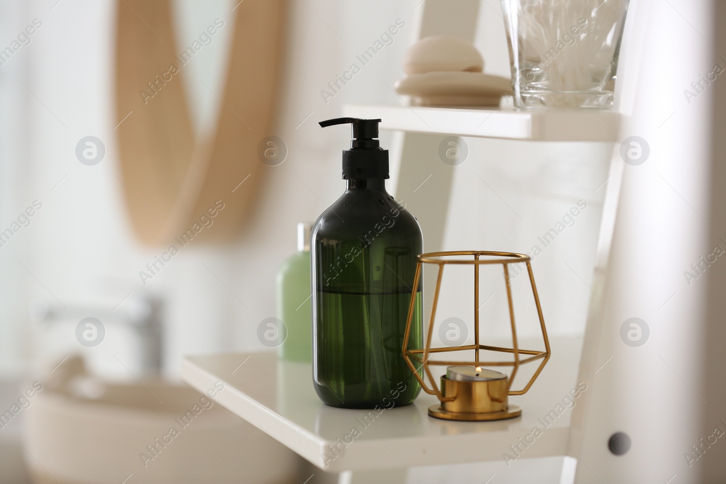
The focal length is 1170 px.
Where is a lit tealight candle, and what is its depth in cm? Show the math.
Pixel: (473, 374)
Edges: (446, 373), (506, 376)
Apparent size = sqrt((506 - 446)**2 + (376 - 373)**2) = 60 px
Real size ~ 4.0 cm
Depth = focal length * real size / apparent size = 1170 * 4.0 / 60 = 78.0 cm
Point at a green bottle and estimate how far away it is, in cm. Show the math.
Pixel: (365, 285)
Edges: (365, 119), (365, 407)
Apparent size = 407 - 119 = 288 px
Real size ~ 20.0 cm
Depth = focal length * real size / apparent size = 1170 * 20.0 / 288 = 81.2 cm
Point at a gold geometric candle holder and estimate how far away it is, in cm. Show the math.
Pixel: (473, 374)
Edges: (473, 250), (475, 420)
Apparent size = sqrt((475 - 473)**2 + (420 - 250)**2) = 170 px
Real size ~ 11.4 cm
Depth = focal length * real size / apparent size = 1170 * 11.4 / 170 = 78.5 cm
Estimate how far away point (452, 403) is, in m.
0.79
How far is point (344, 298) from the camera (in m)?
0.81
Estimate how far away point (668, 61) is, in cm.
76.4
